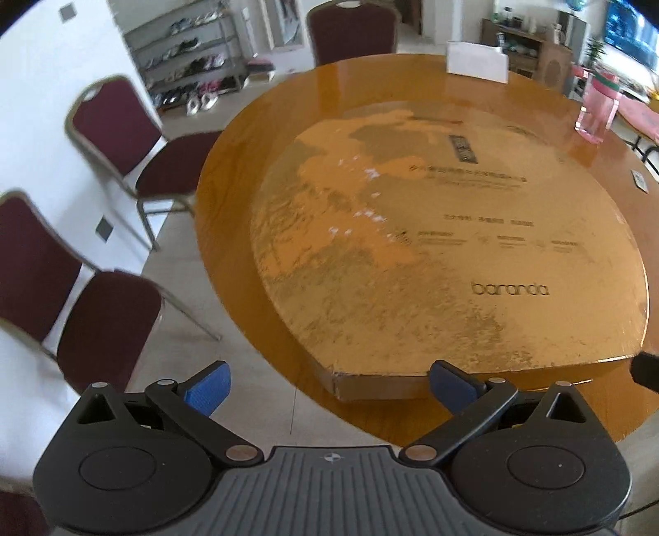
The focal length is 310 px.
**What's the camera's distance to pixel (441, 276)?**
Approximately 18.0 cm

**is pixel (84, 371) nearer to camera compared to pixel (246, 80)**
Yes

**Between pixel (456, 361) and pixel (181, 81), how much farther out is the latter?**
Approximately 209.1 cm

**Calculate the distance from pixel (181, 81) to pixel (153, 249).**
Approximately 222.8 cm

**What's the as-the-crow-flies distance from pixel (87, 371) to pixel (441, 276)?**
Approximately 89.9 cm

**I want to know how far pixel (87, 371) is from the camera.**
Approximately 62.2 cm

**Tell me the distance from the viewpoint to pixel (153, 249).**
Approximately 127.2 cm

